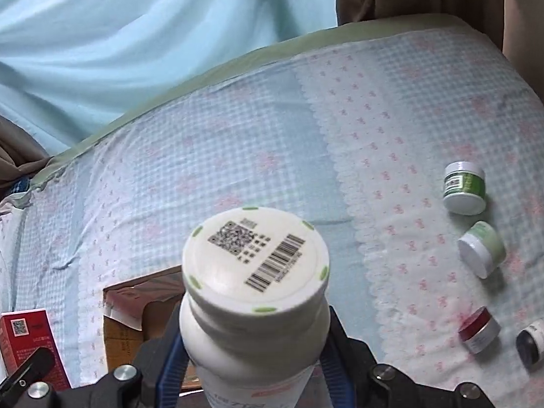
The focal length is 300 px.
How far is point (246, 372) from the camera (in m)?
0.078
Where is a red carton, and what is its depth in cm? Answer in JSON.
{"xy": [22, 332], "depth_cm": 17.9}
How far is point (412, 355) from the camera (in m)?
0.352
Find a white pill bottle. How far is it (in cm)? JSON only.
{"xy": [255, 316], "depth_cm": 6.6}
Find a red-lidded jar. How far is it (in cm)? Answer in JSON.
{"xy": [479, 329], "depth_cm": 29.1}
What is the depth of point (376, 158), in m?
0.462
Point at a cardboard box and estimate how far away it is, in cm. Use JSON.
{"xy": [137, 307], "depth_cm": 51.4}
